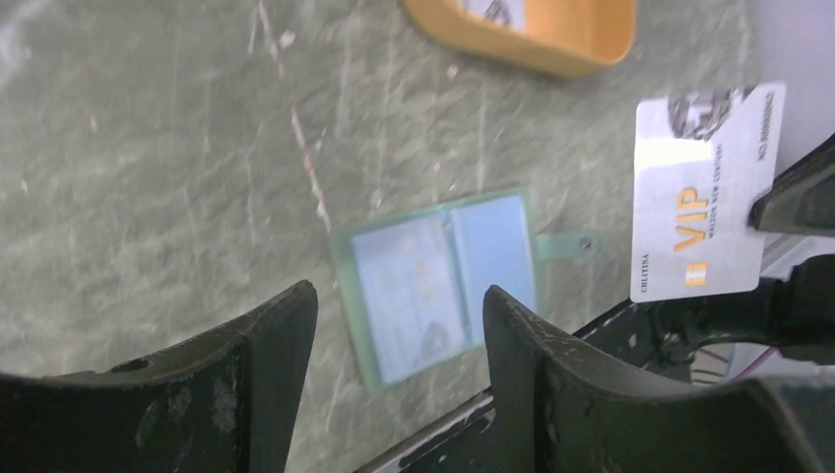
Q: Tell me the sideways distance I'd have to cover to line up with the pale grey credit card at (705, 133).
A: right: 11.6 centimetres
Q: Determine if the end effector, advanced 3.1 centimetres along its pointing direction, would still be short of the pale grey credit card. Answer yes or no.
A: yes
